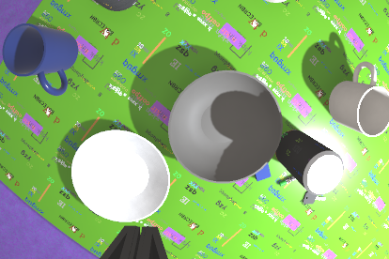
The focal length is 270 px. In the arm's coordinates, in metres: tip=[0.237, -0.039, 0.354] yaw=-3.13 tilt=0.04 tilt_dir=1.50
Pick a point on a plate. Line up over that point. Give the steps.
Plate: at (120, 176)
Where the gripper would land: (167, 99)
Offset right in the picture ≈ -0.080 m
Offset up in the picture ≈ -0.130 m
Picture right, in the arm's axes = (cos(yaw), sin(yaw)) = (cos(-3.13), sin(-3.13)) = (-1.000, -0.012)
Picture up, in the arm's axes = (-sin(yaw), cos(yaw)) = (0.012, -1.000)
Move = offset right × picture right + offset up × picture up = -0.080 × (-1.000, -0.012) + (-0.130) × (0.012, -1.000) = (0.078, 0.131) m
New position = tip + move = (0.237, -0.039) + (0.078, 0.131) = (0.315, 0.092) m
Distance to move = √(0.078² + 0.131²) = 0.152 m
Lined up already (within 0.02 m)? 0.152 ≥ 0.02, so no
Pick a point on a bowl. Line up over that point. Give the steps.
Bowl: at (225, 127)
Where the gripper would land: (167, 99)
Offset right in the picture ≈ 0.091 m
Offset up in the picture ≈ -0.042 m
Picture right, in the arm's axes = (cos(yaw), sin(yaw)) = (cos(-3.13), sin(-3.13)) = (-1.000, -0.012)
Picture up, in the arm's axes = (-sin(yaw), cos(yaw)) = (0.012, -1.000)
Move = offset right × picture right + offset up × picture up = 0.091 × (-1.000, -0.012) + (-0.042) × (0.012, -1.000) = (-0.092, 0.041) m
New position = tip + move = (0.237, -0.039) + (-0.092, 0.041) = (0.145, 0.002) m
Distance to move = √((-0.092)² + 0.041²) = 0.101 m
Lined up already (within 0.02 m)? 0.101 ≥ 0.02, so no
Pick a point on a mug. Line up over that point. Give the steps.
Mug: at (31, 50)
Where the gripper would land: (167, 99)
Offset right in the picture ≈ -0.209 m
Offset up in the picture ≈ 0.081 m
Picture right, in the arm's axes = (cos(yaw), sin(yaw)) = (cos(-3.13), sin(-3.13)) = (-1.000, -0.012)
Picture up, in the arm's axes = (-sin(yaw), cos(yaw)) = (0.012, -1.000)
Move = offset right × picture right + offset up × picture up = -0.209 × (-1.000, -0.012) + 0.081 × (0.012, -1.000) = (0.210, -0.078) m
New position = tip + move = (0.237, -0.039) + (0.210, -0.078) = (0.447, -0.117) m
Distance to move = √(0.210² + (-0.078)²) = 0.224 m
Lined up already (within 0.02 m)? 0.224 ≥ 0.02, so no
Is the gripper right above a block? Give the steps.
Block: at (263, 173)
Where the gripper would land: (167, 99)
Offset right in the picture ≈ 0.162 m
Offset up in the picture ≈ -0.120 m
Picture right, in the arm's axes = (cos(yaw), sin(yaw)) = (cos(-3.13), sin(-3.13)) = (-1.000, -0.012)
Picture up, in the arm's axes = (-sin(yaw), cos(yaw)) = (0.012, -1.000)
Move = offset right × picture right + offset up × picture up = 0.162 × (-1.000, -0.012) + (-0.120) × (0.012, -1.000) = (-0.163, 0.118) m
New position = tip + move = (0.237, -0.039) + (-0.163, 0.118) = (0.074, 0.079) m
Distance to move = √((-0.163)² + 0.118²) = 0.201 m
Lined up (within 0.02 m)? 0.201 ≥ 0.02, so no
